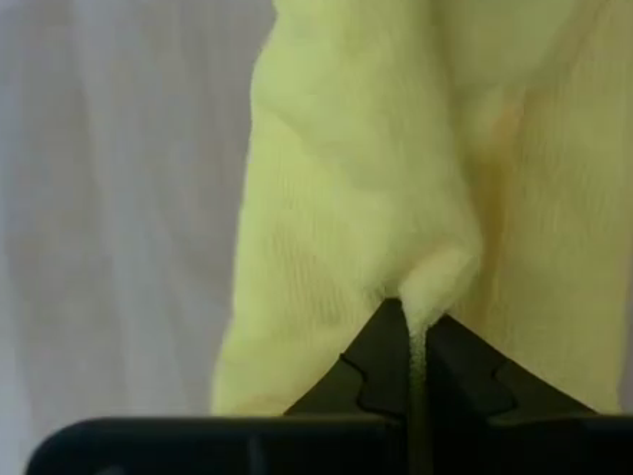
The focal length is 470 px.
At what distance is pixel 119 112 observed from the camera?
0.180m

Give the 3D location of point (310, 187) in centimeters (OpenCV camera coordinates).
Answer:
(-0.1, -1.5, 13.8)

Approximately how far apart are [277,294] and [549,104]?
3.59 inches

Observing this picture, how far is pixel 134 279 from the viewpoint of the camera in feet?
0.554

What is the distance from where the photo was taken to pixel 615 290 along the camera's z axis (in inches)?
4.34

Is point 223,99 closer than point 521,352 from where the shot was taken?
No

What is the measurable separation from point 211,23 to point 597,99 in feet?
0.425

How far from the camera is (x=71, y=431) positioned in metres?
0.037

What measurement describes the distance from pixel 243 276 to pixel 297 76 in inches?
2.49

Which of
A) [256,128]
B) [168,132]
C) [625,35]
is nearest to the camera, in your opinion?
[625,35]

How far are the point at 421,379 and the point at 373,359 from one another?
1.9cm

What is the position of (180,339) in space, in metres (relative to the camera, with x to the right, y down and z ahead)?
(-0.045, 0.034, 0.159)

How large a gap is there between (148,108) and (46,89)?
0.171ft

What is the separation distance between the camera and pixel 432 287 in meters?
0.112

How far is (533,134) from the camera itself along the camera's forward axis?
0.120 m

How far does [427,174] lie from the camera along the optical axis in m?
0.125

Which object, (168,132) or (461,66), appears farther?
(168,132)

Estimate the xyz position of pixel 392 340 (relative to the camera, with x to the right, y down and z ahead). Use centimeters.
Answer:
(1.3, 1.8, 8.1)

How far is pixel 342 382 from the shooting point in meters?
0.066

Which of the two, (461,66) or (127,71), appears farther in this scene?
(127,71)

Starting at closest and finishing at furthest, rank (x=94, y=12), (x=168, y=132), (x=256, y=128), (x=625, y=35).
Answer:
(x=625, y=35)
(x=256, y=128)
(x=168, y=132)
(x=94, y=12)

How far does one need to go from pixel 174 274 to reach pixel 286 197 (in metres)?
0.051

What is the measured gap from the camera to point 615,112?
114 mm
